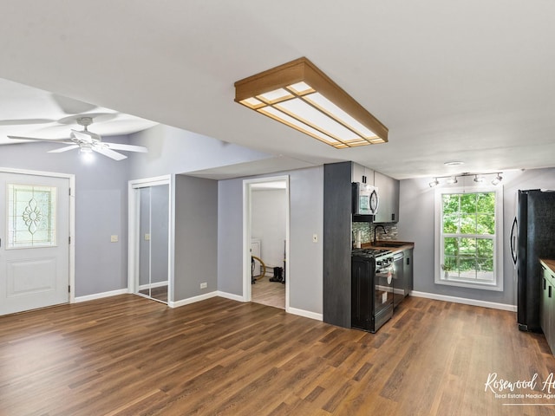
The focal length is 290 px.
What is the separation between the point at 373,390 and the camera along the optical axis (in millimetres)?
2508

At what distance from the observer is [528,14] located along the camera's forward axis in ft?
3.60

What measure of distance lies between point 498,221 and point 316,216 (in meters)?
3.10

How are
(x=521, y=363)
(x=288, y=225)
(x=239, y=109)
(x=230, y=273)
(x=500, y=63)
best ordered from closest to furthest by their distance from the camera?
(x=500, y=63), (x=239, y=109), (x=521, y=363), (x=288, y=225), (x=230, y=273)

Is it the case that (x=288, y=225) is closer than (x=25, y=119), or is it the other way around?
(x=25, y=119)

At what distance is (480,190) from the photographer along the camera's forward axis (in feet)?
16.2

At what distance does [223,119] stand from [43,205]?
13.7 feet

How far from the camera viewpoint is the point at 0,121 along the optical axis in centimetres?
309

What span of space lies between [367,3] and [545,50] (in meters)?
0.94

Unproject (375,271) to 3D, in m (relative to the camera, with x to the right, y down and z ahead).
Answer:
(1.24, 0.81, 3.73)

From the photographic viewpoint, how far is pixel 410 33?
48.5 inches

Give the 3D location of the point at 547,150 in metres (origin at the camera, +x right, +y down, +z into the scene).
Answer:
(2.97, -0.63, 3.23)

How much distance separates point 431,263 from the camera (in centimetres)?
536

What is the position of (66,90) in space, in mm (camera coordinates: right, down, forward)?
(-1262, -702, 1753)

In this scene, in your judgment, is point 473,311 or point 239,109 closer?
point 239,109

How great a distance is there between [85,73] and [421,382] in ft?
11.2

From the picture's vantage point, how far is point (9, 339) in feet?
11.5

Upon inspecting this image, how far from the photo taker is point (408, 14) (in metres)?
1.11

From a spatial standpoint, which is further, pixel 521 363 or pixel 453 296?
pixel 453 296

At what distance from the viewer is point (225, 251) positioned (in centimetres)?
545

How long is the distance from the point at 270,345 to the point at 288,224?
179 centimetres

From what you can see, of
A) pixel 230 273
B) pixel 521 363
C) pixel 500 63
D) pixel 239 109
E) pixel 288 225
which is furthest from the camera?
pixel 230 273

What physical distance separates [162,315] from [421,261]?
15.0 ft
